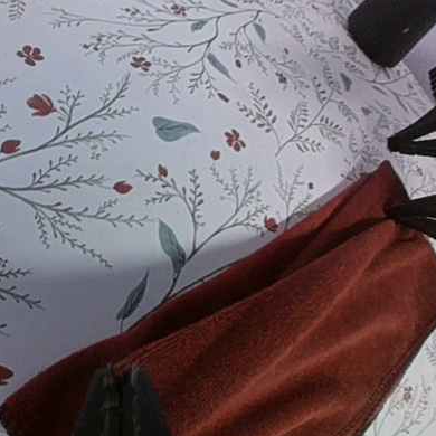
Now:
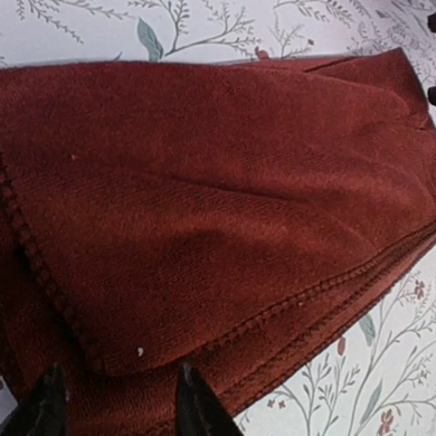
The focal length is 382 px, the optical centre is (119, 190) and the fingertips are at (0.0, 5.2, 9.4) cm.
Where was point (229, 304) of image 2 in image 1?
out of view
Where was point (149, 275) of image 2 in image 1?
out of view
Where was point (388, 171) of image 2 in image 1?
[382, 305]
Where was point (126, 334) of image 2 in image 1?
out of view
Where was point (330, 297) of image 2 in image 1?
out of view
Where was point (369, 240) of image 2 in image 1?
[365, 386]
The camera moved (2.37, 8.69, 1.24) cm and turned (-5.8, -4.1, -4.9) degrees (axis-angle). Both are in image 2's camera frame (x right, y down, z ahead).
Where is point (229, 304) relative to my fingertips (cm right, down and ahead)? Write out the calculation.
Match in image 1: out of view, so can't triangulate
Depth ~ 12.9 cm
Right of the camera ~ 3.9 cm
Down from the camera ~ 4.1 cm
Offset = (right, down, depth) - fingertips = (3.9, 4.1, 12.9) - (0.0, 5.2, 9.4) = (3.9, -1.1, 3.5) cm
If I closed now, would that point be between the fingertips? no
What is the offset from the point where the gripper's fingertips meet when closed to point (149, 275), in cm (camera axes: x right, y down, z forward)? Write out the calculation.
Match in image 1: out of view, so can't triangulate
Depth ~ 12.3 cm
Right of the camera = (x - centre x) * depth / focal length = (149 - 119) * 12.3 / 382 = 1.0 cm
Down from the camera = (y - centre y) * depth / focal length = (275 - 190) * 12.3 / 382 = 2.7 cm
Offset = (right, down, depth) - fingertips = (1.0, 2.7, 12.3) - (0.0, 5.2, 9.4) = (1.0, -2.5, 2.9) cm
If I closed now, would that point be between the fingertips? no
